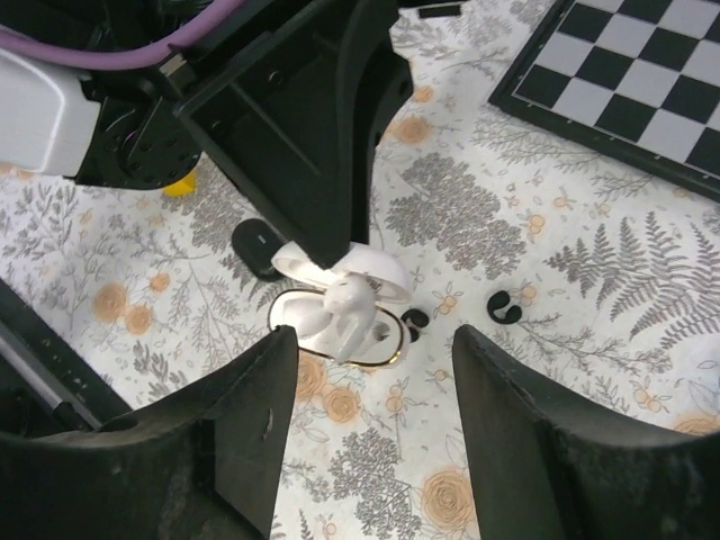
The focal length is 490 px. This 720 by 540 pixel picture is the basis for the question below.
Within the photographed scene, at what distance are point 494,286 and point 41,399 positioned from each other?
16.74 inches

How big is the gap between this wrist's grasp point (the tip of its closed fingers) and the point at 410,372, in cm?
24.0

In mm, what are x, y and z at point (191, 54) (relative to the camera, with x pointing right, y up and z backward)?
(-65, 83, -190)

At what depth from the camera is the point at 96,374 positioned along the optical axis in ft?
1.508

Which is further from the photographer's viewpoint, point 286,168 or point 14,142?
point 14,142

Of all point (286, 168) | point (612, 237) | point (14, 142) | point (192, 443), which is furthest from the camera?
point (612, 237)

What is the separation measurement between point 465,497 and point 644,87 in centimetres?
34.5

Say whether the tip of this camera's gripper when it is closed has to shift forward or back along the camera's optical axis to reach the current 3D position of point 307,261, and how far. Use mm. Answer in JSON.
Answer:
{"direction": "forward", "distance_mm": 25}

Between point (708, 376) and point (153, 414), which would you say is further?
point (708, 376)

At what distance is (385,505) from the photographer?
1.159 feet

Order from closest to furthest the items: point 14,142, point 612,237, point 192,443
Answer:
1. point 192,443
2. point 14,142
3. point 612,237

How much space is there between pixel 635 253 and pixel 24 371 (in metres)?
0.557

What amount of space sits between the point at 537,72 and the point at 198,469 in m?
0.428

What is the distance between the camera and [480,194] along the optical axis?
40.9 centimetres

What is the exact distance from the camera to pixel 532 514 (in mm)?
71

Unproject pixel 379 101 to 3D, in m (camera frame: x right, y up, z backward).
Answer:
(0.009, 0.077, -0.223)

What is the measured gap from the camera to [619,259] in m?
0.362

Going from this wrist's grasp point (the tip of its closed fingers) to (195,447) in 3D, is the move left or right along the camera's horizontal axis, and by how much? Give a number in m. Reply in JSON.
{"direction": "left", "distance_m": 0.027}

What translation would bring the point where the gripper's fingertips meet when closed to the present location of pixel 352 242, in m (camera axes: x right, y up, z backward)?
(-0.007, 0.030, -0.024)

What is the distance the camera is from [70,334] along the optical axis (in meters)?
0.477

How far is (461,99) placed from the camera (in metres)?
0.442

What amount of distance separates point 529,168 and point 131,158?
0.300 m

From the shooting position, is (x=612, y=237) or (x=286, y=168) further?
(x=612, y=237)

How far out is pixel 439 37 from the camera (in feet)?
1.542

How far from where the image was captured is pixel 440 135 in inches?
17.18

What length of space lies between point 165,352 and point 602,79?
441 millimetres

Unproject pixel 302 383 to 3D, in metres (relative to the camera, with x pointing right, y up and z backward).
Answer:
(-0.047, -0.093, -0.400)
